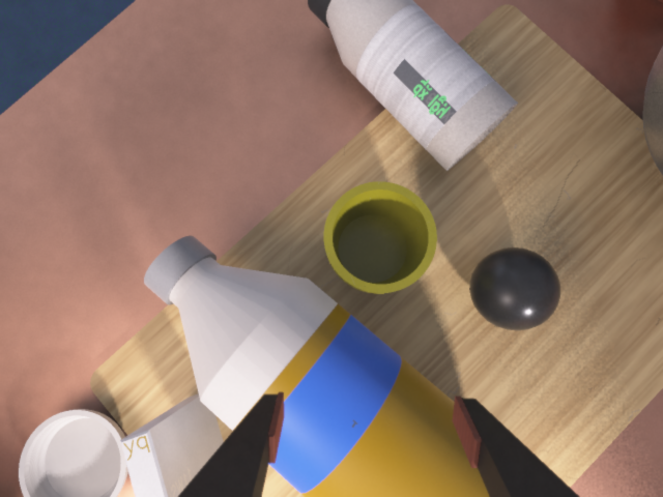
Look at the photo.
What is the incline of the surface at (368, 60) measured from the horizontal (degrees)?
59°
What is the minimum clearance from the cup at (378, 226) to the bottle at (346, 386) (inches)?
0.4 inches
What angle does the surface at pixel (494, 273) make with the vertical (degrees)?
40°
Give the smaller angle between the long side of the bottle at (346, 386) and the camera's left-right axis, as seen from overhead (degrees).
40°
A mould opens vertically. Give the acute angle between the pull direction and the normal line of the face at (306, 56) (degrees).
0°
